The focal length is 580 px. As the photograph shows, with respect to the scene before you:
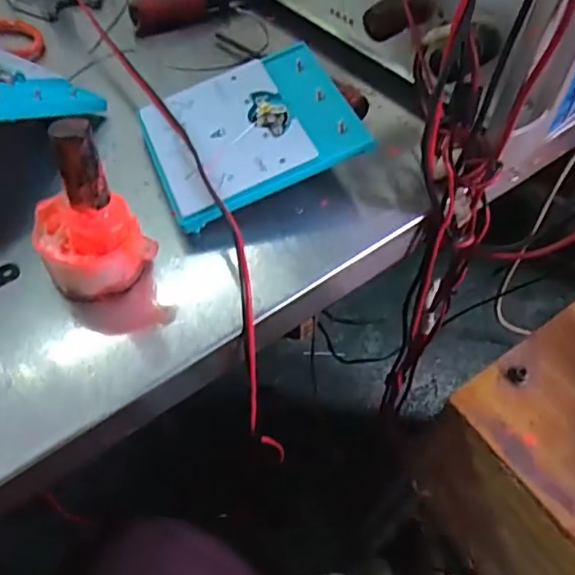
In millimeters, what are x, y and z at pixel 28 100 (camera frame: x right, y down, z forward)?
(-143, -104, 321)

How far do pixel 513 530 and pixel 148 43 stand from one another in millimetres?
437

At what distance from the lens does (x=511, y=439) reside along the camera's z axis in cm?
37.4

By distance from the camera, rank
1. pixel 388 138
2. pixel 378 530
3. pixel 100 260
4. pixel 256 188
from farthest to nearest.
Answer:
pixel 378 530
pixel 388 138
pixel 256 188
pixel 100 260

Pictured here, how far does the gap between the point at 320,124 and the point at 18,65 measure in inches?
7.70

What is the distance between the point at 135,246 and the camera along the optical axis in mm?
277

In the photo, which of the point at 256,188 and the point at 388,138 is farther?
the point at 388,138

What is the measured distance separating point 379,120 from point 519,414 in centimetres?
21.4

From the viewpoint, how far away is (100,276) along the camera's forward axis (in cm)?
27.6

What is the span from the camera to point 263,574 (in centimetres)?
61.8

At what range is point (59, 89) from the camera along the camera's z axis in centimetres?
34.5

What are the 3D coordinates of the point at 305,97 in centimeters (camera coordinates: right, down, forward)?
(1.0, -10.9, 33.4)

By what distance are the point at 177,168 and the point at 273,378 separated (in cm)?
78.6

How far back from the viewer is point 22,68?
14.15 inches

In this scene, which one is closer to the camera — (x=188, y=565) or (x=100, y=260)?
(x=100, y=260)

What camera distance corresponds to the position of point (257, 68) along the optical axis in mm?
352

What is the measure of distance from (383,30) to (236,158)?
117mm

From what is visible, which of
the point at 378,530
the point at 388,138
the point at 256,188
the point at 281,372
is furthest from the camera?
the point at 281,372

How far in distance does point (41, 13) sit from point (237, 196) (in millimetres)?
251

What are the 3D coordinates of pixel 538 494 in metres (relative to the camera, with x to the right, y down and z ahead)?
(0.153, 0.127, 0.355)

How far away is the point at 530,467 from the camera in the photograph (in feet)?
1.193

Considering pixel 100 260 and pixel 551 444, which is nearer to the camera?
pixel 100 260

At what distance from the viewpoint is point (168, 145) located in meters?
0.330
